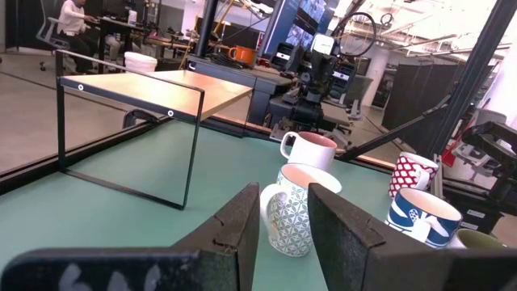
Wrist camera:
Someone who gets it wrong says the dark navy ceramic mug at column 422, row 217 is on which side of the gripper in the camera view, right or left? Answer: left
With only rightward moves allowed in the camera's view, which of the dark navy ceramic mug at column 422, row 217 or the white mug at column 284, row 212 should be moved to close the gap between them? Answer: the white mug
